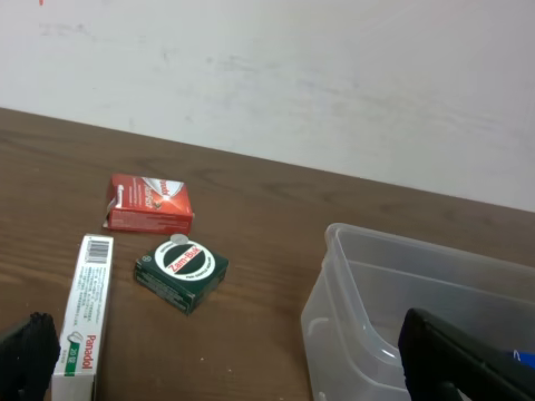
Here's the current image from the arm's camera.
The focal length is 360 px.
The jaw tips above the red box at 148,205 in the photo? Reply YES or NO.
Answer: NO
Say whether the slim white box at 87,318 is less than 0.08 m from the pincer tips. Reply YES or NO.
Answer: NO
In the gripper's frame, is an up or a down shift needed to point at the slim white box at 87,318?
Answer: down
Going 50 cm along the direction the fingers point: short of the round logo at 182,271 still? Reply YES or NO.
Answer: NO
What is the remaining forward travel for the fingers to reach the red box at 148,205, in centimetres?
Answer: 27.0
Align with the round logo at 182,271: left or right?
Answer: left
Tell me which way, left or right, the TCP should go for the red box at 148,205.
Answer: left
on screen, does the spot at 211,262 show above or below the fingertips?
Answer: above
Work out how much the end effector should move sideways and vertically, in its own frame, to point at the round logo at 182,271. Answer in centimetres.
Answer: left 3.3, then down 12.3
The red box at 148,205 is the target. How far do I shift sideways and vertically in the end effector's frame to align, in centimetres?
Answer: left 7.5, then down 9.9
